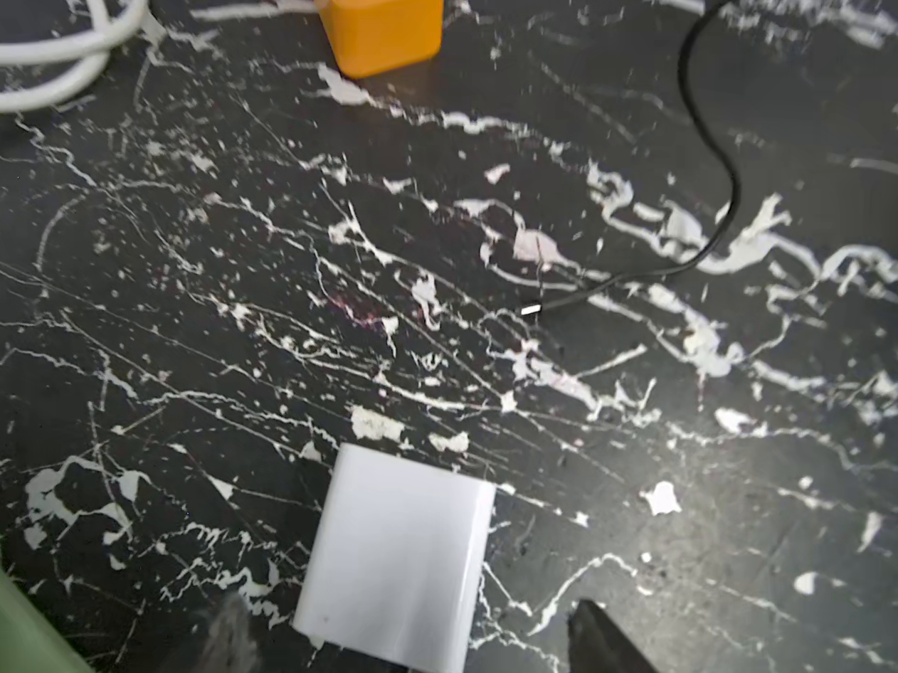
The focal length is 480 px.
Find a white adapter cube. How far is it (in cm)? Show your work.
Position in the image: (395, 565)
Edge pixels: (315, 538), (479, 583)
Span in pixels = sqrt((479 - 315)^2 + (583 - 538)^2) = 170 px
True span: about 4.8 cm
Distance from the camera = focal length * true span / span in pixels = 480 * 4.8 / 170 = 13.6 cm
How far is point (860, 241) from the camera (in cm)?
19.7
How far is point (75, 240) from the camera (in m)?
0.194
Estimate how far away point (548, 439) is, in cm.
17.4
